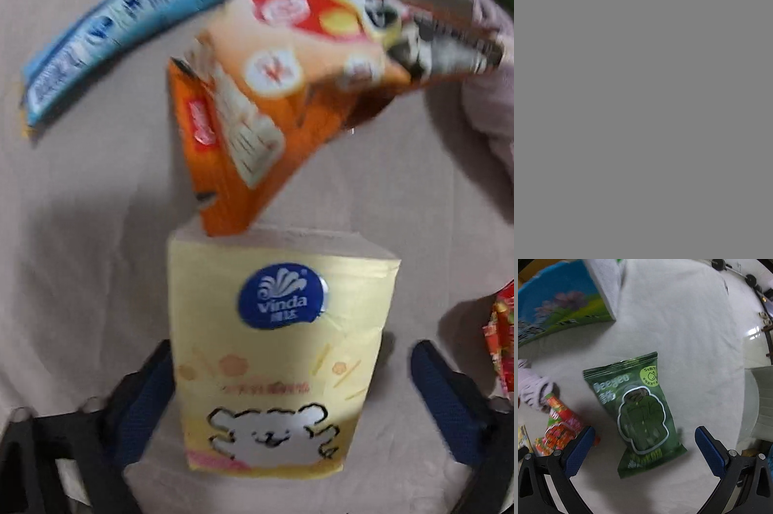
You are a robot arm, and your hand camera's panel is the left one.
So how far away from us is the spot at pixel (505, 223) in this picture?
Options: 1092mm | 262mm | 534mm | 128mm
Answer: 128mm
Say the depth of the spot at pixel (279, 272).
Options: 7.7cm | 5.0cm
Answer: 7.7cm
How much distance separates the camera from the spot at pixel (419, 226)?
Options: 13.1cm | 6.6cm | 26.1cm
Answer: 13.1cm
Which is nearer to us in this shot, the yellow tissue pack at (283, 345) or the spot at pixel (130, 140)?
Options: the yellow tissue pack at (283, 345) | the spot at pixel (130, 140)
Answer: the yellow tissue pack at (283, 345)
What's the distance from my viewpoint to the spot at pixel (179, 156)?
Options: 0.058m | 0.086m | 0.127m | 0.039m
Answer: 0.127m
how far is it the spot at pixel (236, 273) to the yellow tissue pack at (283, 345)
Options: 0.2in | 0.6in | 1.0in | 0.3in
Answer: 1.0in
